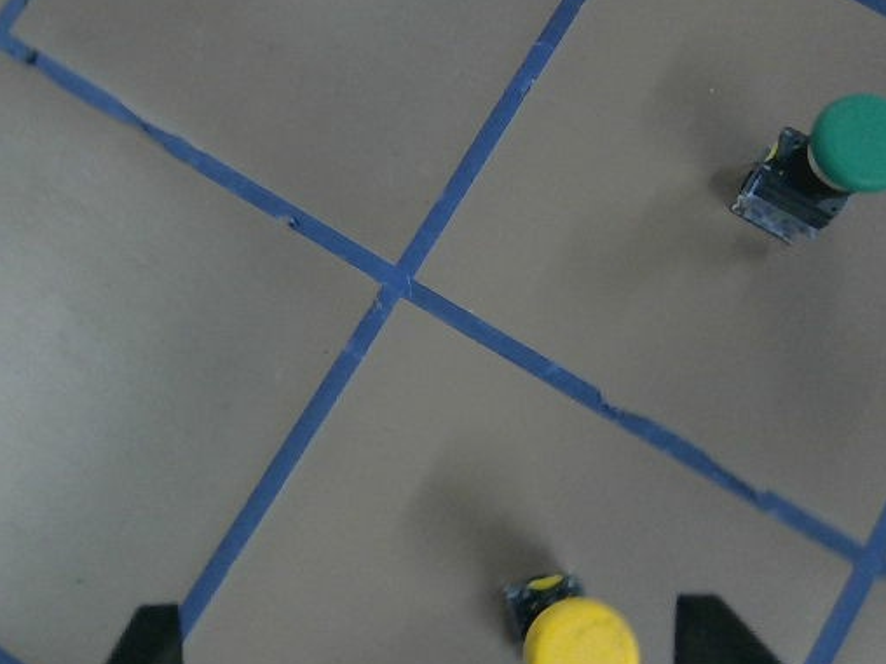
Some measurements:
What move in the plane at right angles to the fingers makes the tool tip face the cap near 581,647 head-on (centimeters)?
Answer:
Needs 6.3 centimeters right and 6.6 centimeters down to point at the cap near 581,647.
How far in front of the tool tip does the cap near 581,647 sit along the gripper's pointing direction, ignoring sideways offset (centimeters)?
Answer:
That'd be 11.3 centimeters.
